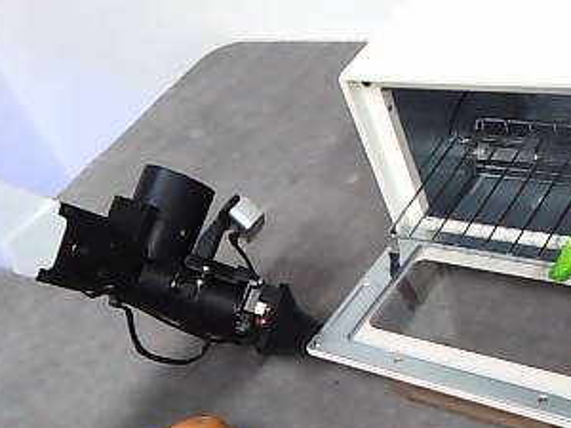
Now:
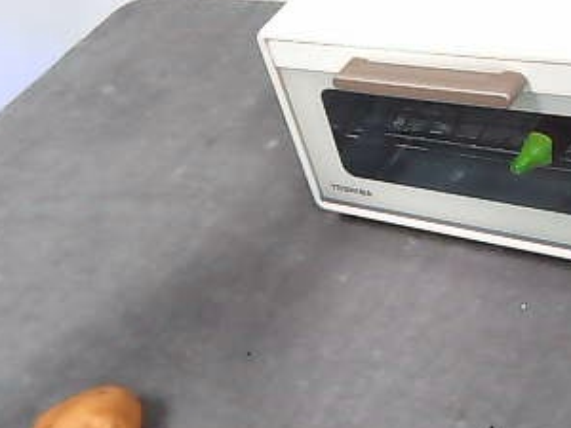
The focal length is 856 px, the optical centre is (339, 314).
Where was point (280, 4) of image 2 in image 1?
[360, 44]
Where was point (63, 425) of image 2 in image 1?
out of view
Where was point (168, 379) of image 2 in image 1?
[260, 408]
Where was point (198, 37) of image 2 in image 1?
[280, 79]
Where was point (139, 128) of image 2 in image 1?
[227, 169]
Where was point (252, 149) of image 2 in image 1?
[334, 184]
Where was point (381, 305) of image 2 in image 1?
[466, 332]
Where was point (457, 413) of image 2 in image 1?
out of view
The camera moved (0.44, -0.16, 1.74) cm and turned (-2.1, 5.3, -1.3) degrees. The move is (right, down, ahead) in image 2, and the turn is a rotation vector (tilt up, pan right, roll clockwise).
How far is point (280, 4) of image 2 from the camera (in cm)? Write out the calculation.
Same point in image 1: (360, 44)
Lens distortion: small
Corrected for the turn = (360, 44) rotated by (2.1, -5.3, 1.3) degrees = (287, 8)
Shift in x = 287 − 280 = 7 px, too small to triangulate
Depth ≈ 110.4 cm
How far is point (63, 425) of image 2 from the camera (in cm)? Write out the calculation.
Same point in image 1: out of view, so can't triangulate
Depth ≈ 62.8 cm
